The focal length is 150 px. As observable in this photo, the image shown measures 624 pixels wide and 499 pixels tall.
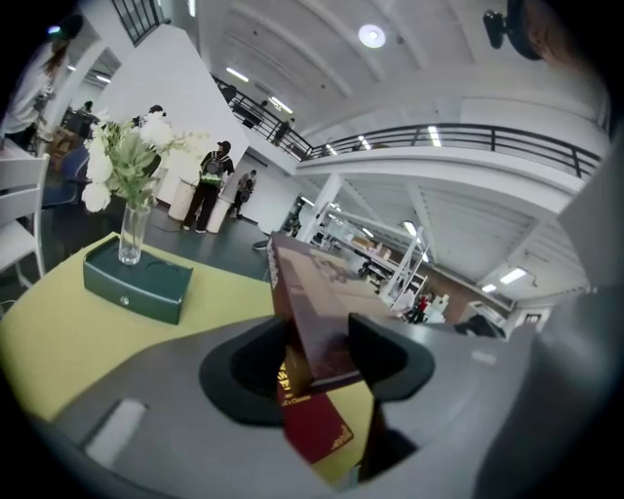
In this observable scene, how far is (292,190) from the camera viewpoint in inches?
233.60

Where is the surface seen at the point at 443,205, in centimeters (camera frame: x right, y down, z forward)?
(237.3, -67.9, 212.5)

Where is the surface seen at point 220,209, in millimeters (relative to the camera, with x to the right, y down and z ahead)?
(-1748, -627, 2468)

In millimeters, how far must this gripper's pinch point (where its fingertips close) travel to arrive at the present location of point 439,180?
2144

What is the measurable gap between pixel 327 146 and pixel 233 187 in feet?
11.82

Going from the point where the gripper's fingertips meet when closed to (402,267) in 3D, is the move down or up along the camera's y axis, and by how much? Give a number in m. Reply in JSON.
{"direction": "down", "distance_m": 0.231}

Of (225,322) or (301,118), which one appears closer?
(225,322)

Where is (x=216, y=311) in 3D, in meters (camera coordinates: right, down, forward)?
(-0.273, 0.197, 0.349)

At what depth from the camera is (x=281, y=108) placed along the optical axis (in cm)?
554.3

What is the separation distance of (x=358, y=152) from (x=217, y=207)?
9.327ft

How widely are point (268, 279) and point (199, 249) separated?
1.14 meters

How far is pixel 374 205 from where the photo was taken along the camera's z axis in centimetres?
417.1

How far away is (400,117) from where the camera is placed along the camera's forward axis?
11.341ft

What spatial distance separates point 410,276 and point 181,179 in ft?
12.86

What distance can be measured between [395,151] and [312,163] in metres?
2.48

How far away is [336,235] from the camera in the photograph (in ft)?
8.51

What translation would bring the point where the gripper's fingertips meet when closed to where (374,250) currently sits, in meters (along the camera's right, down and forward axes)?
(0.803, 0.063, 1.736)

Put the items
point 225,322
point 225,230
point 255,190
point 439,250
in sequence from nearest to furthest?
point 225,322 < point 225,230 < point 439,250 < point 255,190

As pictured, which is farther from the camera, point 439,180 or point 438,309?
point 438,309

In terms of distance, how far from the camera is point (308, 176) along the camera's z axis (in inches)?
169.81

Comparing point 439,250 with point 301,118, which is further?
point 301,118

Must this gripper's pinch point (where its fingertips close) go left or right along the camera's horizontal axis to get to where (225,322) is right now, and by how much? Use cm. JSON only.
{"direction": "left", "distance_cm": 24.6}

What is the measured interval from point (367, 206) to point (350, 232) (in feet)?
7.91

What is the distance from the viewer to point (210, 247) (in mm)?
2082

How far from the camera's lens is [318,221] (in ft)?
9.97

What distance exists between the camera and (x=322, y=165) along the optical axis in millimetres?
3496

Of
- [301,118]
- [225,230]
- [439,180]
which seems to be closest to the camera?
[439,180]
